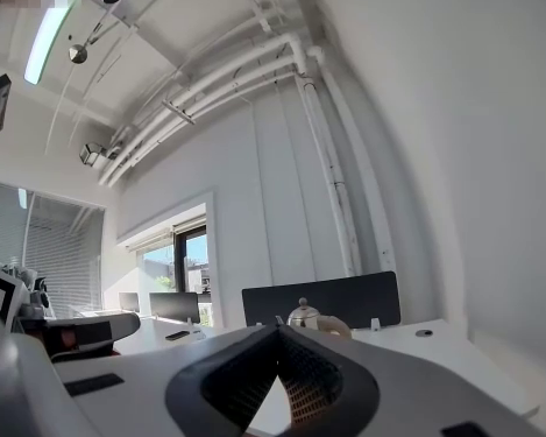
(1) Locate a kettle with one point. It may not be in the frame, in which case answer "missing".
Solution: (307, 316)
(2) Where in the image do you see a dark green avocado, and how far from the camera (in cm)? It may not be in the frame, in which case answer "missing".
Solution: missing
